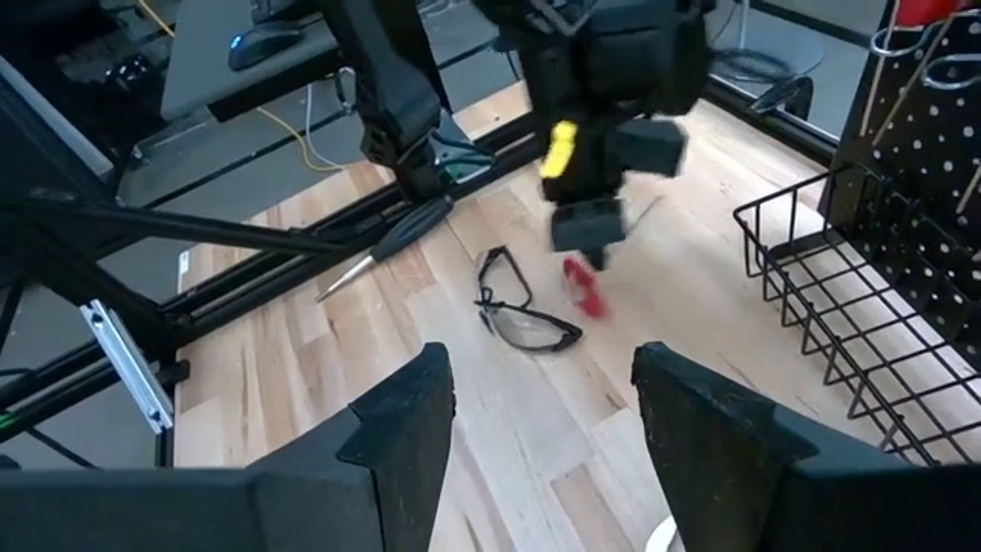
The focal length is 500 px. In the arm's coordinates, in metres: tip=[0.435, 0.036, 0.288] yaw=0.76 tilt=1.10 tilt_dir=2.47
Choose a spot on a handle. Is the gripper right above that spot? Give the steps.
Handle: at (583, 289)
Spot straight below the gripper: below the picture
Error right in the picture ≈ -0.008 m
Error up in the picture ≈ 0.257 m
Picture right, in the arm's axes = (cos(yaw), sin(yaw)) = (cos(0.76), sin(0.76)) = (0.725, 0.689)
Picture up, in the arm's axes = (-sin(yaw), cos(yaw)) = (-0.689, 0.725)
Move = error right · picture right + error up · picture up = -0.008 · (0.725, 0.689) + 0.257 · (-0.689, 0.725) = (-0.183, 0.181) m
New position = tip + move = (0.435, 0.036) + (-0.183, 0.181) = (0.252, 0.217) m
Length of the move = √((-0.183)² + 0.181²) = 0.257 m
Lined up (within 0.02 m)? 0.257 ≥ 0.02, so no
